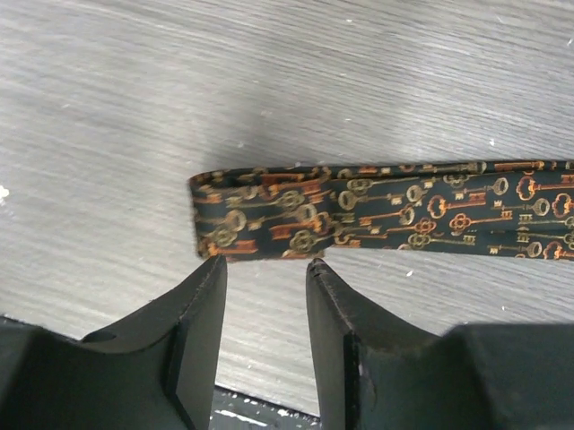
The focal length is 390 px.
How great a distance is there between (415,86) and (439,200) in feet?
0.201

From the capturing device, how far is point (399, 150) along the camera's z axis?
0.706 ft

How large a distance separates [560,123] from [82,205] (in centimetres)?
27.7

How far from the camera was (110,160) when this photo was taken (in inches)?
9.12

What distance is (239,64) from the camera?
8.20 inches

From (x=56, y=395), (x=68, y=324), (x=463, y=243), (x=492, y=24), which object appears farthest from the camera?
(x=68, y=324)

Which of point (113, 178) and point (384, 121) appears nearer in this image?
point (384, 121)

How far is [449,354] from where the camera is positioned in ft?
0.128

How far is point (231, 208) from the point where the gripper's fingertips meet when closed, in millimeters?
52

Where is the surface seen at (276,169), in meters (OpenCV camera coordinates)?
(-0.006, -0.026, 0.222)

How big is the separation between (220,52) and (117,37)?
0.058 meters

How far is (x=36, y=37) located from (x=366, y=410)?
253 millimetres

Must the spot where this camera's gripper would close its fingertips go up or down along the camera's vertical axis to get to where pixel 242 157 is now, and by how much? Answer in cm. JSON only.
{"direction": "up", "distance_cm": 5.3}

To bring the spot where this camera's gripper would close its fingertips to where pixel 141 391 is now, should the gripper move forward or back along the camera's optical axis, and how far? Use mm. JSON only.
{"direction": "back", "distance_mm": 95}

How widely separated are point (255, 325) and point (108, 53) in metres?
0.188

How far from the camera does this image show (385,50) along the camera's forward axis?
0.200 m

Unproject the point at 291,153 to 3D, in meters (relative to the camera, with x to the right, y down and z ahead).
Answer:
(0.002, -0.035, 0.221)

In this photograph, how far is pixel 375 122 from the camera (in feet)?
0.694

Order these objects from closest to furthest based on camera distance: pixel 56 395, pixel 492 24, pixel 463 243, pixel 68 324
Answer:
1. pixel 56 395
2. pixel 492 24
3. pixel 463 243
4. pixel 68 324

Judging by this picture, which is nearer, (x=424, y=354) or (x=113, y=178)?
(x=424, y=354)

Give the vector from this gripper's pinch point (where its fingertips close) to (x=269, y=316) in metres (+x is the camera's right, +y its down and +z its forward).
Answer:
(-0.003, 0.047, 0.107)

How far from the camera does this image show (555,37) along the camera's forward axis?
19.2cm

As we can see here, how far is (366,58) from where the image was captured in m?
0.202

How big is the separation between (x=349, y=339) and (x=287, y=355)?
20.5cm

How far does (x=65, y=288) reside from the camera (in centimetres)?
26.4

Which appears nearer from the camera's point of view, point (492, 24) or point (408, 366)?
point (408, 366)

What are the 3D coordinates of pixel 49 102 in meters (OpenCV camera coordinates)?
(-0.141, -0.067, 0.224)
